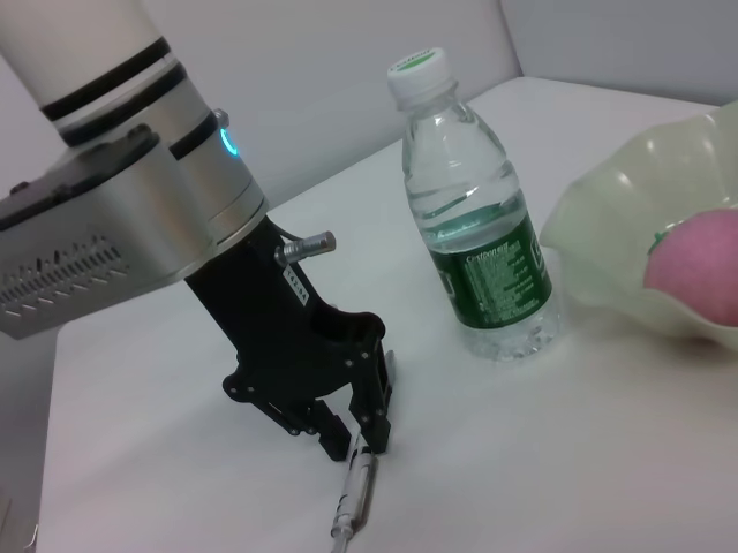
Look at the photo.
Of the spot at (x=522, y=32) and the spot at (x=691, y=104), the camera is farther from the spot at (x=522, y=32).
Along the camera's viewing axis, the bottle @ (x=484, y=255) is thirty-seven centimetres out.
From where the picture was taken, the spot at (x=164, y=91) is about twenty-six centimetres away.
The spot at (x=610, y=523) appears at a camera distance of thirty centimetres.
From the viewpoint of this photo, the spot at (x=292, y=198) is seventy-nine centimetres away.
